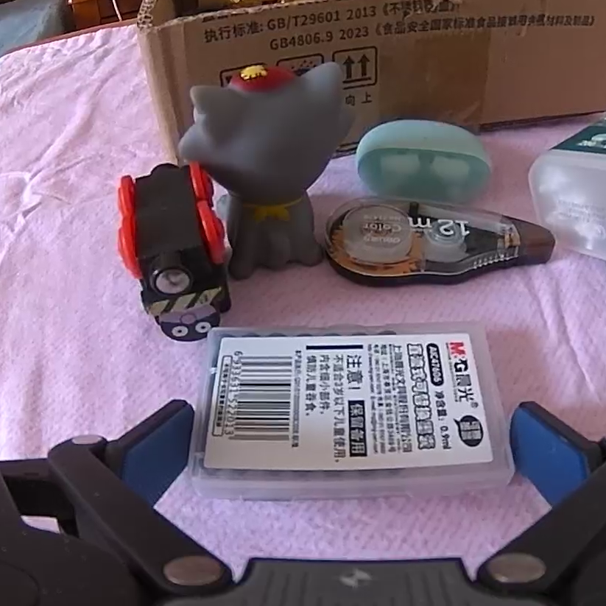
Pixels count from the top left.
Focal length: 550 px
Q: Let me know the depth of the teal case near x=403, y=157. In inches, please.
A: 8.7 in, roughly.
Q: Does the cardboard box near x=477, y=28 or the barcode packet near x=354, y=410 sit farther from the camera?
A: The cardboard box, by depth.
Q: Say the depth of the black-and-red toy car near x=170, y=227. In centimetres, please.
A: It's 15.0 cm away.
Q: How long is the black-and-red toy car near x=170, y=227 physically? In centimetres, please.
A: Maybe 5.7 cm.
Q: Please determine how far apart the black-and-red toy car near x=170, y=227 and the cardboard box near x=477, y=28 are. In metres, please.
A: It's about 0.164 m.
